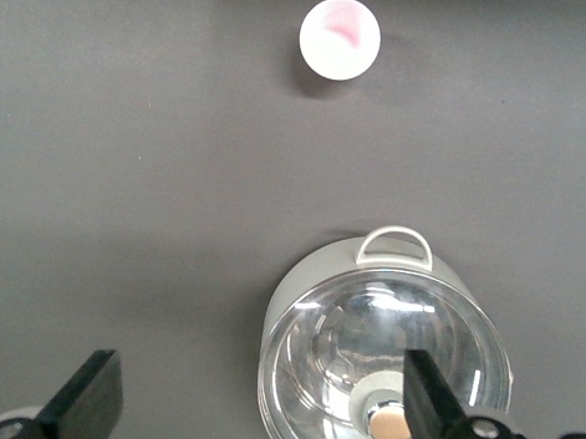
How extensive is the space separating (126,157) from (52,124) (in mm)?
95

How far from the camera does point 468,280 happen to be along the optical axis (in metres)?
0.581

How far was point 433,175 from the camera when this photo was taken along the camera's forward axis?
558mm

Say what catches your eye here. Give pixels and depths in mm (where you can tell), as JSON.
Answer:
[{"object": "pink cup", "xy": [339, 39], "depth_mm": 503}, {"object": "glass lid", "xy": [382, 383]}]

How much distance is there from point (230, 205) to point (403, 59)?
260 millimetres

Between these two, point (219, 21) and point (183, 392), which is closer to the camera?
point (219, 21)

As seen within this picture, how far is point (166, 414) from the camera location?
0.622 meters

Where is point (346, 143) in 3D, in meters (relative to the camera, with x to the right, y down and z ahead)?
(0.061, -0.088, 0.553)

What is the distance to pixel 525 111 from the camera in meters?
0.543

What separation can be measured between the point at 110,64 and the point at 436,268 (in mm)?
424

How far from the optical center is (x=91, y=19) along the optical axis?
53.3cm

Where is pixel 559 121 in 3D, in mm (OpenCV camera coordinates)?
(302, -112, 544)

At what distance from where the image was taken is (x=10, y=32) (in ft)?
1.762

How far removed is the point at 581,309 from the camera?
584mm

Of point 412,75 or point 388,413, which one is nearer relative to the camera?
point 388,413

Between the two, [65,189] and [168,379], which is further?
[168,379]

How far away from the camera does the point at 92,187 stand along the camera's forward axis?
1.866ft

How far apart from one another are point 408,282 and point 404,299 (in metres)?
0.071
